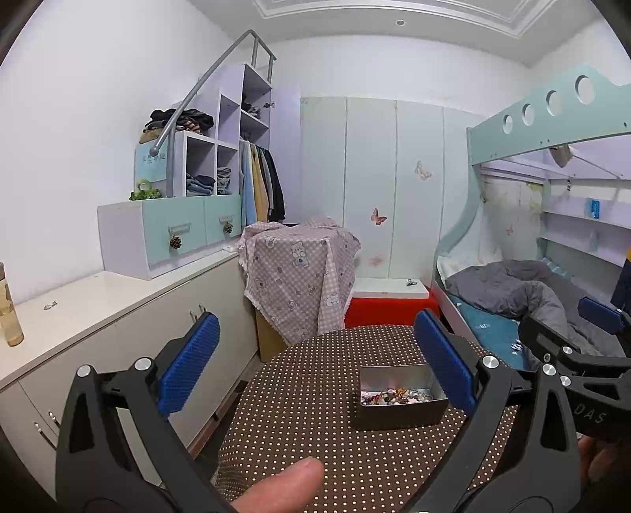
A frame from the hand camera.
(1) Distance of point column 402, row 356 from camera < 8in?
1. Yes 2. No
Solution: 2
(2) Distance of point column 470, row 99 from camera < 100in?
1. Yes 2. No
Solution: 1
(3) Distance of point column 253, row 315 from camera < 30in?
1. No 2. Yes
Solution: 1
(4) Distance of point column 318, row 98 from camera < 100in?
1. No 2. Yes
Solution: 2
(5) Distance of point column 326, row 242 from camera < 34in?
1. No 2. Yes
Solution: 1
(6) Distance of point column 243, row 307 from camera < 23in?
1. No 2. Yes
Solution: 1
